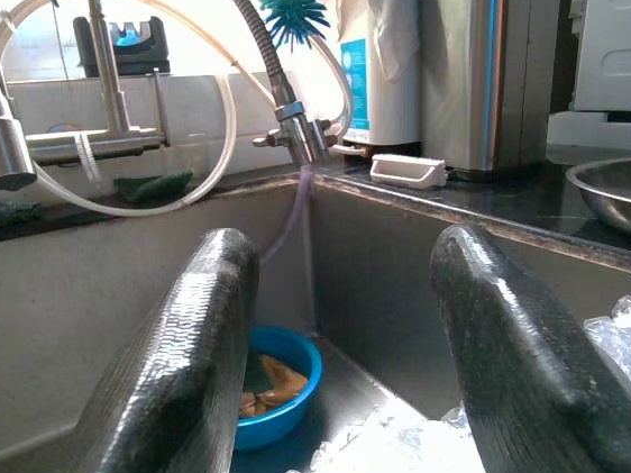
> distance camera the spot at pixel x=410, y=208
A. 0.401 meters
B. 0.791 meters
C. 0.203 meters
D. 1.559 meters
A
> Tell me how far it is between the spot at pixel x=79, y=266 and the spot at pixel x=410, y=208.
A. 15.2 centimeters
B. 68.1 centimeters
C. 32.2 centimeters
C
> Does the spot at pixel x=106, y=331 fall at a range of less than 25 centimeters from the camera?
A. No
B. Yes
A
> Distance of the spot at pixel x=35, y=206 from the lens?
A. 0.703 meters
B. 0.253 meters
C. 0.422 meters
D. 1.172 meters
C
